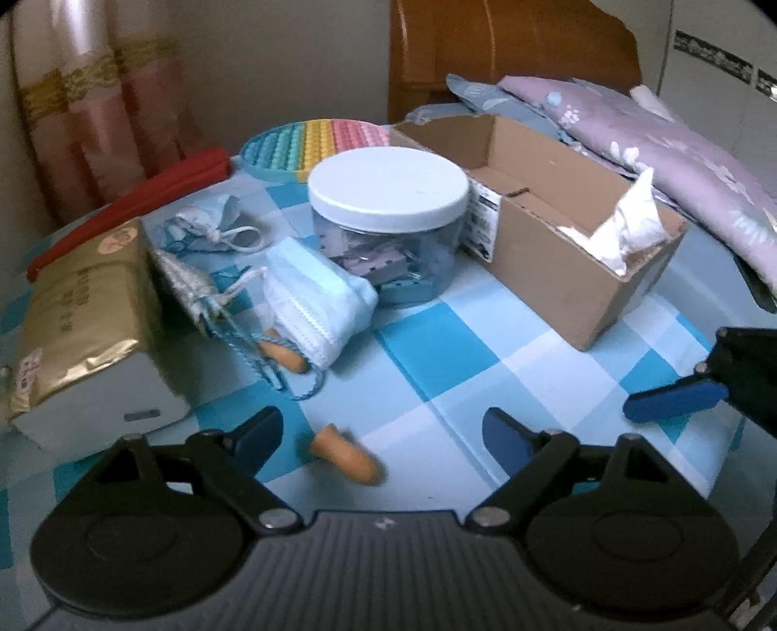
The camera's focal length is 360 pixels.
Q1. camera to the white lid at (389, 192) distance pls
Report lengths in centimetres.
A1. Approx. 19 cm

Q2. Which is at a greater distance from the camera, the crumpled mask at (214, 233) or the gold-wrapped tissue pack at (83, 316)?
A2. The crumpled mask

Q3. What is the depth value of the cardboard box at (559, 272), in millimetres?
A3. Approx. 194 mm

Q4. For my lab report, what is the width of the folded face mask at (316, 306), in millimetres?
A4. Approx. 49 mm

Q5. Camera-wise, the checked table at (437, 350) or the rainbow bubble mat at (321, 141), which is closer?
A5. The checked table

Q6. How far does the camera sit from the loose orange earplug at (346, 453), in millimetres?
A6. Approx. 151 mm

